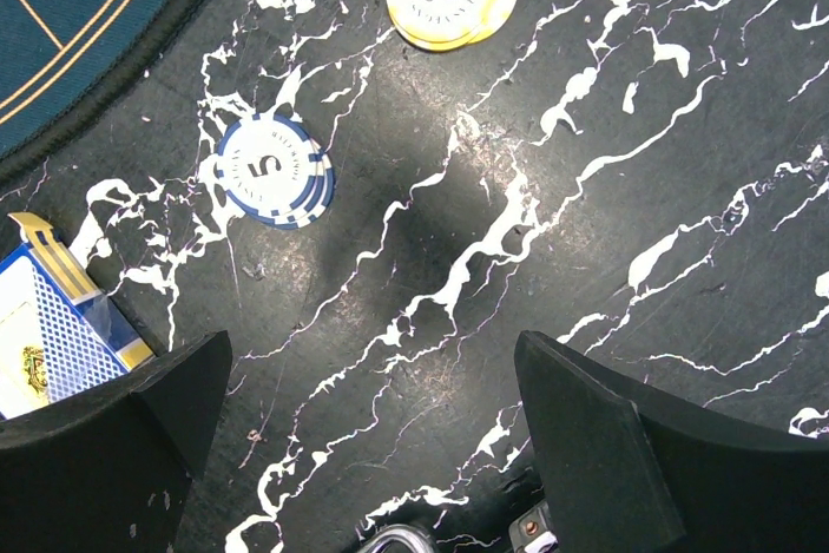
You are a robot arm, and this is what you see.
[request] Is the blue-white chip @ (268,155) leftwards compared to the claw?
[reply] yes
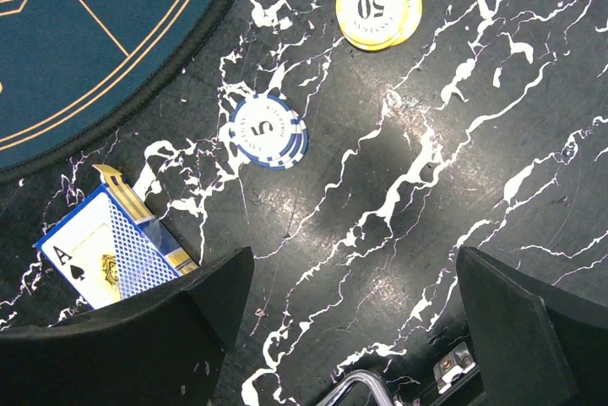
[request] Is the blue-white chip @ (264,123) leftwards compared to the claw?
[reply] yes
